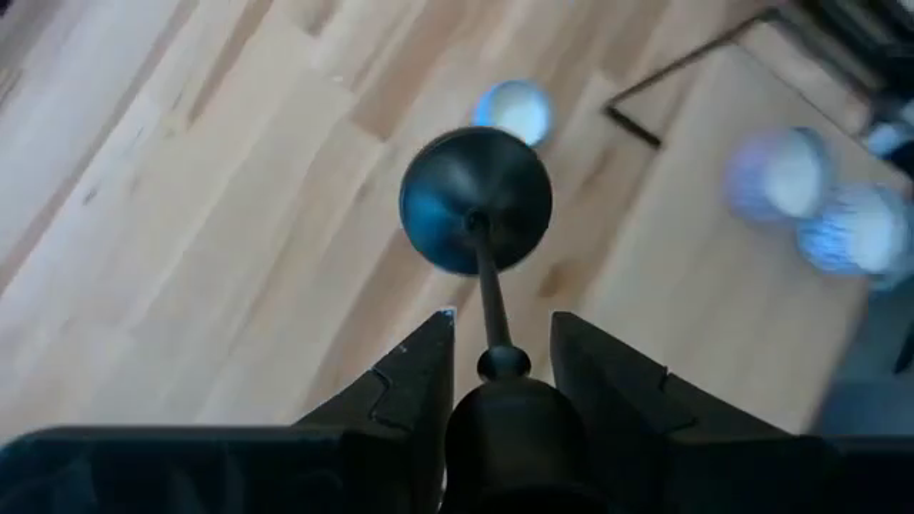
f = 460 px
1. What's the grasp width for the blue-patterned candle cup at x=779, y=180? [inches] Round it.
3
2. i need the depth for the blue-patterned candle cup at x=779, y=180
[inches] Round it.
11
